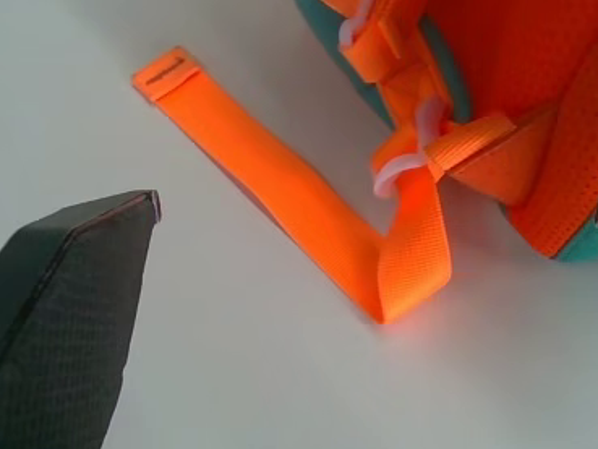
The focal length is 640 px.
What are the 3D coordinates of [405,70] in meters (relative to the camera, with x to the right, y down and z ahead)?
(0.035, -0.050, 0.205)

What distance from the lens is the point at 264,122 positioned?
25.5 centimetres

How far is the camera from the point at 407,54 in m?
0.202

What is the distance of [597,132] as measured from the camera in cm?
14.4

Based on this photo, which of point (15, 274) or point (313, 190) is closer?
point (15, 274)

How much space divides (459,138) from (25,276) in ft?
0.436

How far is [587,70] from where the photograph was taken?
0.464ft

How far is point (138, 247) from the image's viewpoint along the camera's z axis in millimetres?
98

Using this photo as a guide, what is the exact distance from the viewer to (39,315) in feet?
0.217

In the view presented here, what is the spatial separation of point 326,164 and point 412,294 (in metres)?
0.071

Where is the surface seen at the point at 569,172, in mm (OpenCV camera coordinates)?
(69, -13, 159)

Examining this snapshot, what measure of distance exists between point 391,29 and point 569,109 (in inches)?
2.58

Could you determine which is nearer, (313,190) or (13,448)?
(13,448)

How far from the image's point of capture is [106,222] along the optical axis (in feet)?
0.274

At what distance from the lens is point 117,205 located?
9.1cm

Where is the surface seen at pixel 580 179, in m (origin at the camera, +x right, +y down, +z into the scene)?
(0.071, -0.011, 0.156)

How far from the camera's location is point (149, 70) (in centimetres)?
26.2

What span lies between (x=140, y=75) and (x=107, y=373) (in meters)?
0.199

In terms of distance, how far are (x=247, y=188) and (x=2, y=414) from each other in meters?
0.178
